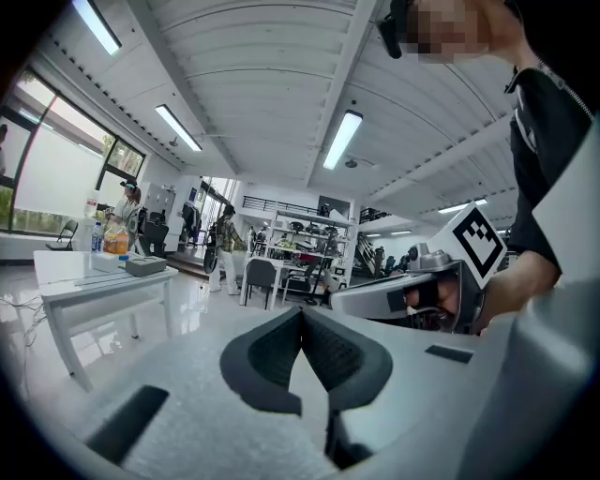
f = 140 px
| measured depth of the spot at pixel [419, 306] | 0.10 m. |
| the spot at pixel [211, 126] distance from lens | 1.92 m. |
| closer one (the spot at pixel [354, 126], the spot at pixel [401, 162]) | The spot at pixel [354, 126]. |
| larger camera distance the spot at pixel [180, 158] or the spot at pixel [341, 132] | The spot at pixel [180, 158]. |
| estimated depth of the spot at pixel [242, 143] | 2.49 m. |
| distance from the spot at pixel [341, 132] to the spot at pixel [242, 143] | 2.06 m. |
